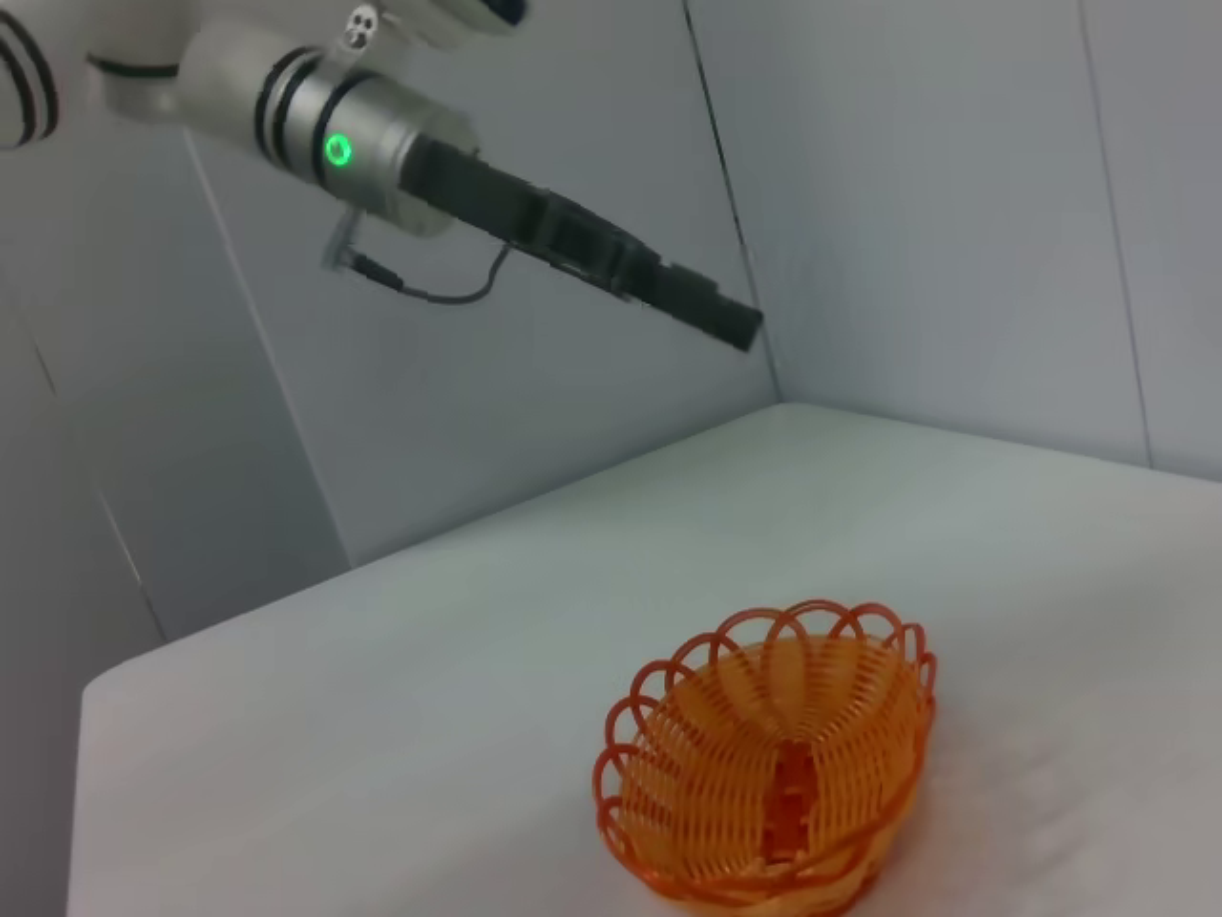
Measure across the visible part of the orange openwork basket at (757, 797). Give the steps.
Actual span ~ 12.4 cm
Edges: (605, 751), (923, 763)
Apparent span = sqrt((923 - 605)**2 + (763 - 751)**2) = 318 px
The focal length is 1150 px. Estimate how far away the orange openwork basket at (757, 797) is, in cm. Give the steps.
Distance = focal length * actual span / apparent span = 1150 * 12.4 / 318 = 44.8 cm
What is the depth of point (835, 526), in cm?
70.1
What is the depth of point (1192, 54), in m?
0.53
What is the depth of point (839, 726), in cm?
46.6
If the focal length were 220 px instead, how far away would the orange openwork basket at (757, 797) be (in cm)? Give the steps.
Distance = focal length * actual span / apparent span = 220 * 12.4 / 318 = 8.6 cm
